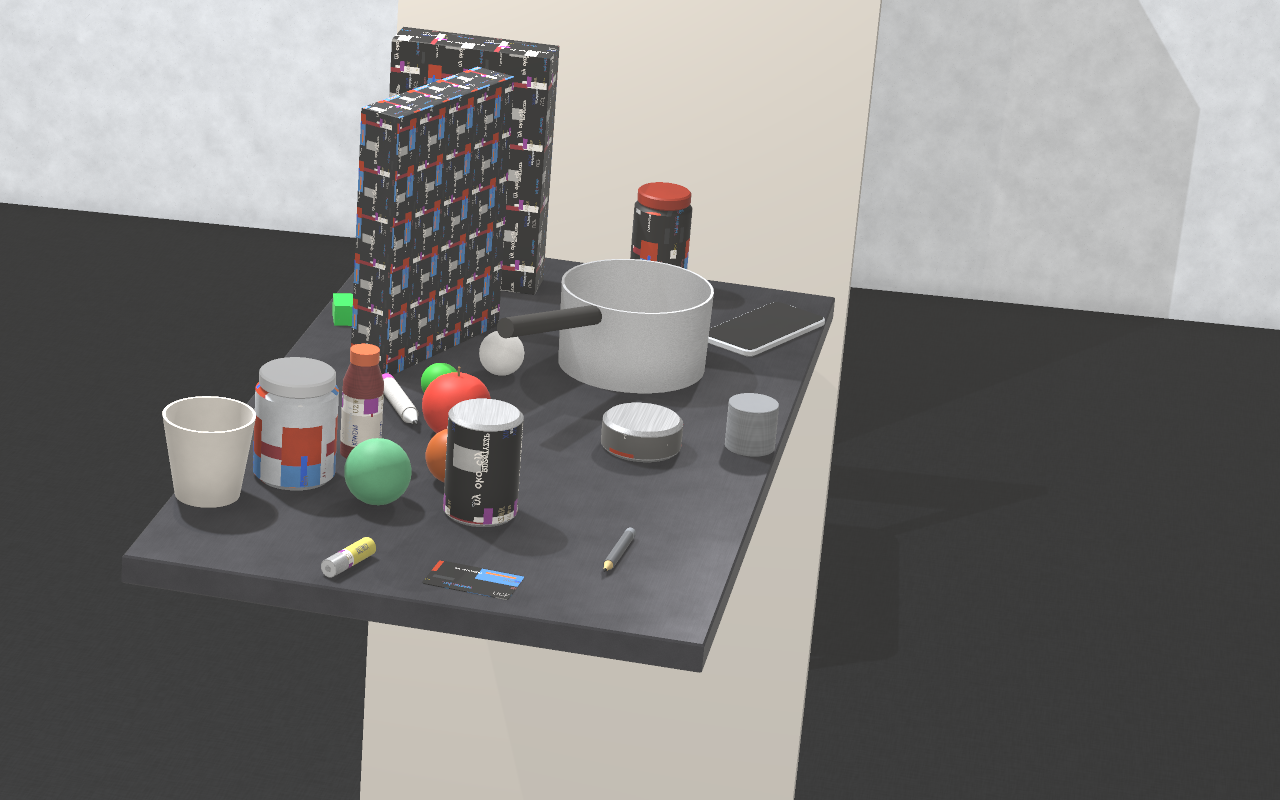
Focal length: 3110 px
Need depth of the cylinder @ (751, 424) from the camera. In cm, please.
Approximately 327 cm.
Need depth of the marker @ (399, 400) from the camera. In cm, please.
Approximately 330 cm.
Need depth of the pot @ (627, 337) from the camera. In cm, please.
Approximately 339 cm.
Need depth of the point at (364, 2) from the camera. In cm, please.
Approximately 631 cm.
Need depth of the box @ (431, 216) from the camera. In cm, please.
Approximately 339 cm.
